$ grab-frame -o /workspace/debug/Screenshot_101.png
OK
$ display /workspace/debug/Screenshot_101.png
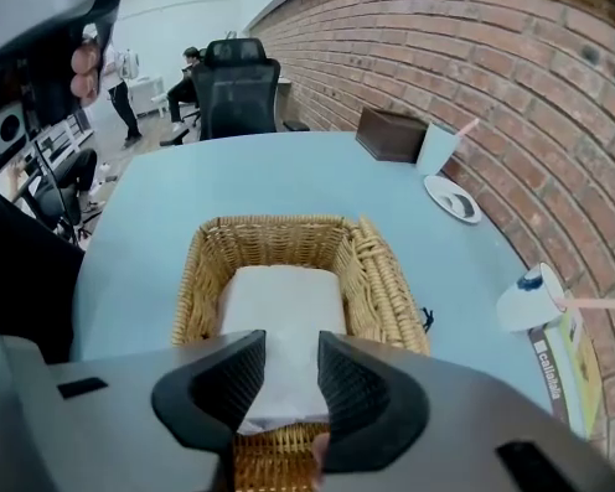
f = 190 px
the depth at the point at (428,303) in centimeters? 21.8
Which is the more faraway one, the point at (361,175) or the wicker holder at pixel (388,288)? point at (361,175)
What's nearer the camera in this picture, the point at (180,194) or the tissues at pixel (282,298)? tissues at pixel (282,298)
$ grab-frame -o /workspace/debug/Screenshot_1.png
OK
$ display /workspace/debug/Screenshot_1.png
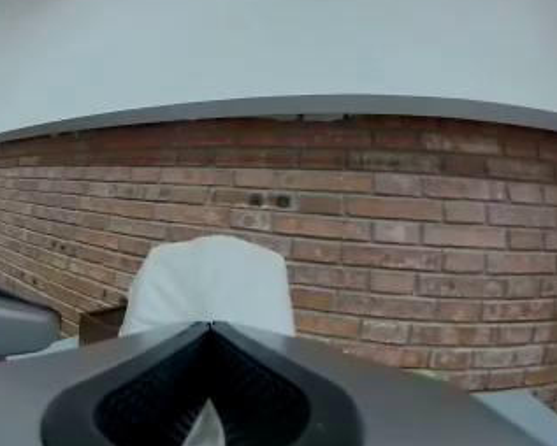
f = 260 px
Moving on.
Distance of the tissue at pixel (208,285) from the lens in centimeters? 12.0
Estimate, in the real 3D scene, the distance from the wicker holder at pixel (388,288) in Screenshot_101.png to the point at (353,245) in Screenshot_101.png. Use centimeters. 4.5
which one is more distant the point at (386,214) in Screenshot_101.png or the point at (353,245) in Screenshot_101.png point at (386,214) in Screenshot_101.png
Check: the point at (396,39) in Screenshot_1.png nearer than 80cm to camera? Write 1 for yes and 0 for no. 1
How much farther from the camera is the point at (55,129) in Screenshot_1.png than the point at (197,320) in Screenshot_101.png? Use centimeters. 64.8
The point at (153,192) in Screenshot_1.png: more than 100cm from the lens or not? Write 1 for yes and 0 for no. 0
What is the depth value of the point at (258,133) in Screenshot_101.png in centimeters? 101.0
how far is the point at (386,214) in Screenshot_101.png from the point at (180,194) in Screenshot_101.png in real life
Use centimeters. 35.7
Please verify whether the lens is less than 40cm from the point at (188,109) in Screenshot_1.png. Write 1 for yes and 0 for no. 0
